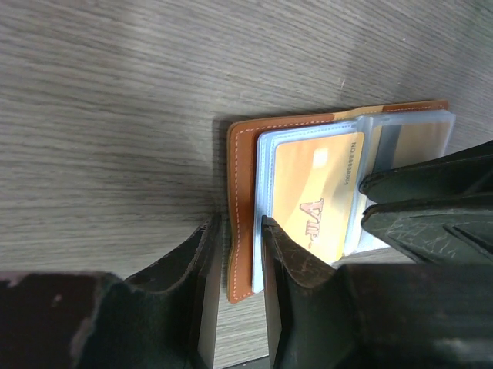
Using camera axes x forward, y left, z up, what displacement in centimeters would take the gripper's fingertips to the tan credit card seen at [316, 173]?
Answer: (0.8, -3.9, 2.5)
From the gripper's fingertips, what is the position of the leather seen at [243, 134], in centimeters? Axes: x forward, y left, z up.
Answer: (-1.6, -0.2, 4.1)
